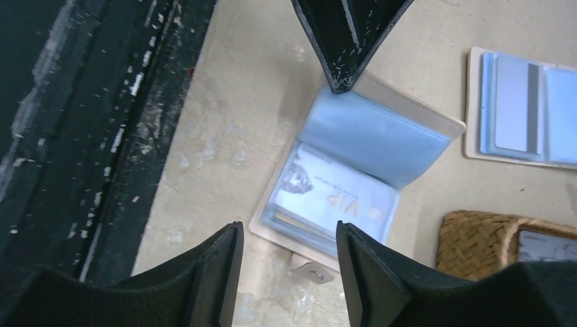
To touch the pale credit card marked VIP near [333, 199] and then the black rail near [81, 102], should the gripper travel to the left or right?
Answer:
Left
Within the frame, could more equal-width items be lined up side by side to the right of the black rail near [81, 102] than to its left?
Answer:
Yes
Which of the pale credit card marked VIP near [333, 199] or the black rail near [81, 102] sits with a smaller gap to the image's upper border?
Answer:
The black rail
